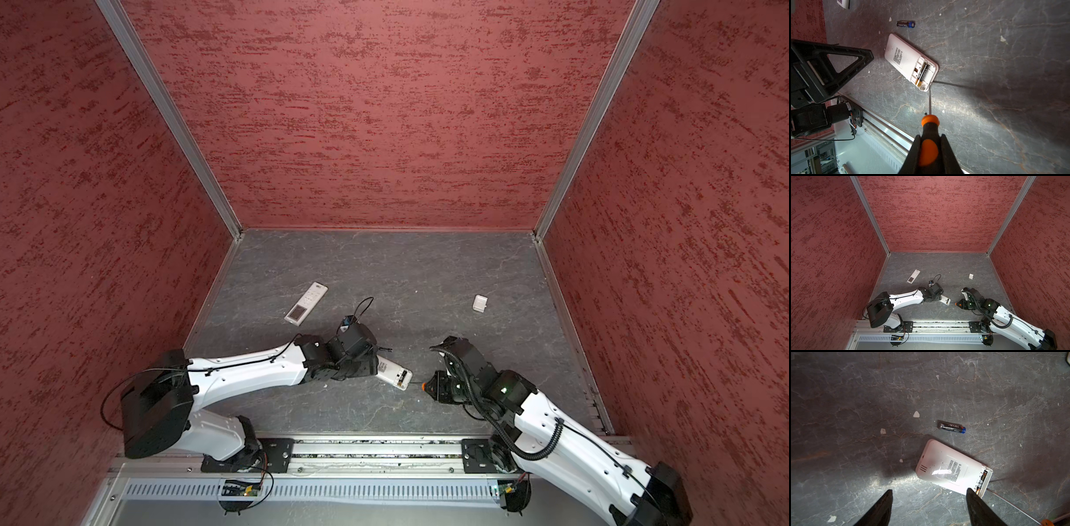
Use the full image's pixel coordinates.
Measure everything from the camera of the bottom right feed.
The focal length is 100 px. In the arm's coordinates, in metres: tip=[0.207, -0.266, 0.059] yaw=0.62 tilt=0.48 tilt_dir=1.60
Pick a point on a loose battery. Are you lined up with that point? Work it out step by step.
Loose battery: pixel (952, 427)
Going straight down, the gripper lands at: (921, 477)
Error right in the image ≈ 0.048 m
Error up in the image ≈ 0.062 m
Image right, in the arm's axes = (cos(yaw), sin(yaw)) = (cos(0.62), sin(0.62)) = (0.814, 0.581)
Image up, in the arm's axes = (-sin(yaw), cos(yaw)) = (-0.581, 0.814)
Move = error right × image right + error up × image up = 0.048 × (0.814, 0.581) + 0.062 × (-0.581, 0.814) = (0.003, 0.078) m
Target = tip + move = (0.207, -0.266) + (0.003, 0.078) = (0.210, -0.188) m
Length of the move = √(0.003² + 0.078²) = 0.078 m
Lined up (within 0.02 m)? 0.078 ≥ 0.02, so no
